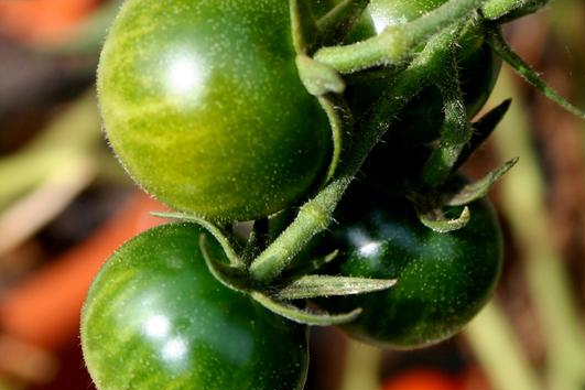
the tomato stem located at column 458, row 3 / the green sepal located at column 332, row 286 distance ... 0.034 m
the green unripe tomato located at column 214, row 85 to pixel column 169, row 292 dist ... 0.026 m
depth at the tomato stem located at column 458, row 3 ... 0.170 m
